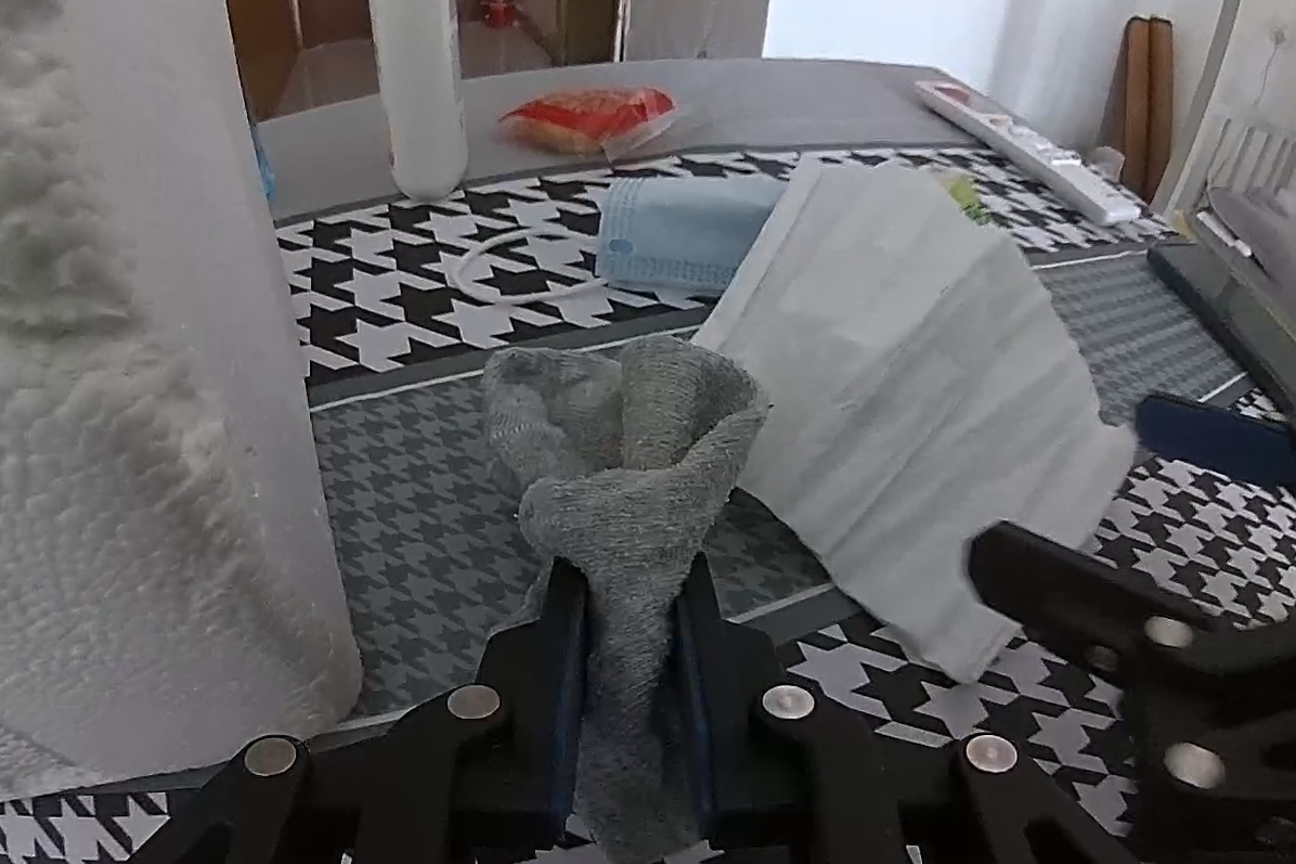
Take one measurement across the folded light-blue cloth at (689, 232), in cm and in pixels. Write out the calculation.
Real size ≈ 4.3 cm
Endpoints: (683, 296), (695, 177)
Size in the image = √((695 - 683)² + (296 - 177)²) = 120 px
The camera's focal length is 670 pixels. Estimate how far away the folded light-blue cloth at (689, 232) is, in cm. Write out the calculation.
Depth = focal length × real size / size in the image = 670 × 4.3 / 120 = 24.0 cm
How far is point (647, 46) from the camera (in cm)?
174.1
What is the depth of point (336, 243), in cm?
26.3
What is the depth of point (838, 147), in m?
0.351
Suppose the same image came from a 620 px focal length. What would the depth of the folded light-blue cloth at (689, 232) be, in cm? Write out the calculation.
Depth = focal length × real size / size in the image = 620 × 4.3 / 120 = 22.2 cm
